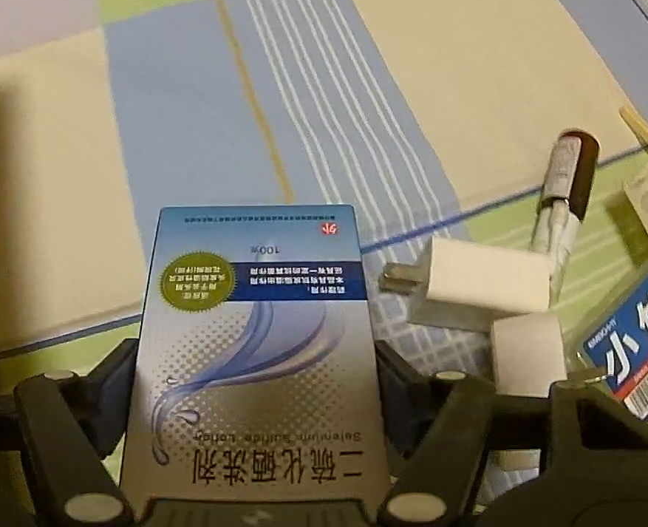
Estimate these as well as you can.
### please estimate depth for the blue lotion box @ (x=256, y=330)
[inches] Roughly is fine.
5 in

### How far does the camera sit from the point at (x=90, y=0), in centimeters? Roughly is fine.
28 cm

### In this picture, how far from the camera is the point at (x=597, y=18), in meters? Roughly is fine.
0.32 m

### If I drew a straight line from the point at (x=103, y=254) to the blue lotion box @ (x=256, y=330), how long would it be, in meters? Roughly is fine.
0.13 m

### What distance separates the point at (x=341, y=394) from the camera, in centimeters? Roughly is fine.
13 cm

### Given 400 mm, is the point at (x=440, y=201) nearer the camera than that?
yes

